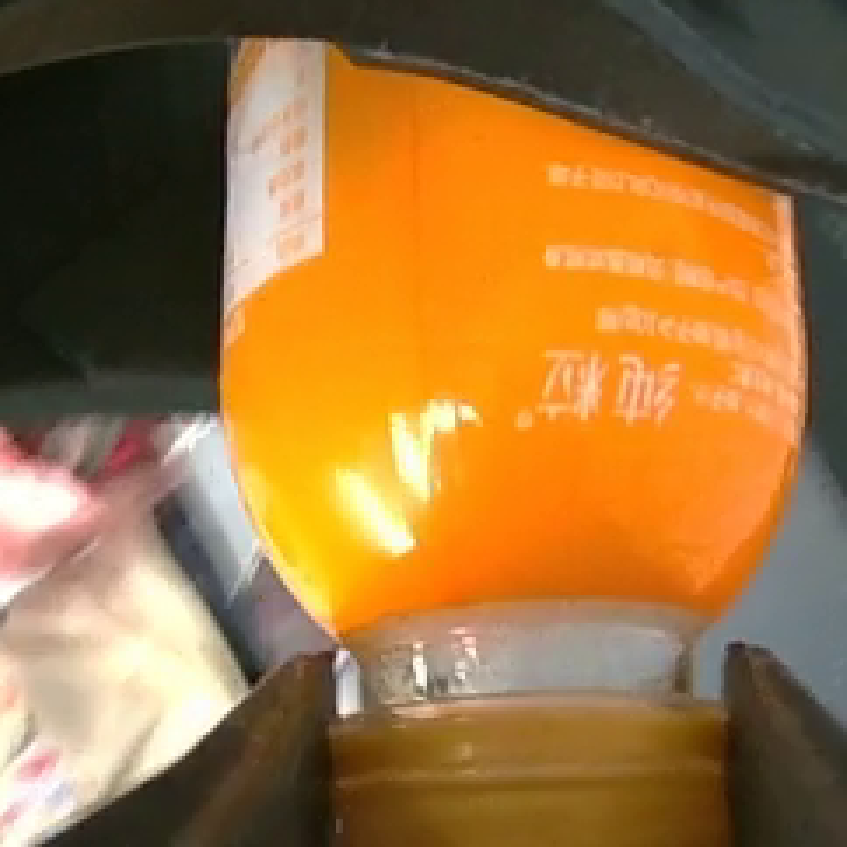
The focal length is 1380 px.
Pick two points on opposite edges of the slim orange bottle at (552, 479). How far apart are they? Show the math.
Real size ≈ 5.7 cm
Opposite edges: (239, 479), (792, 479)
Size in the image = 792 - 239 = 553 px
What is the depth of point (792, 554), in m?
0.412
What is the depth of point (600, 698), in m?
0.128
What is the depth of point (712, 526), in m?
0.134
